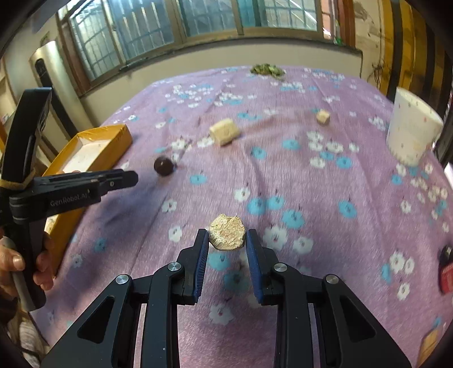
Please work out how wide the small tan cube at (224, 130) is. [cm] Close to 3.6 cm.
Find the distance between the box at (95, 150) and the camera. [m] The box at (95, 150) sits about 0.325 m away.
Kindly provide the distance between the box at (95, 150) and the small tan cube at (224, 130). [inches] About 12.8 in, straight-line.
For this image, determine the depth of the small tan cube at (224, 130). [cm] 22.4 cm, roughly.
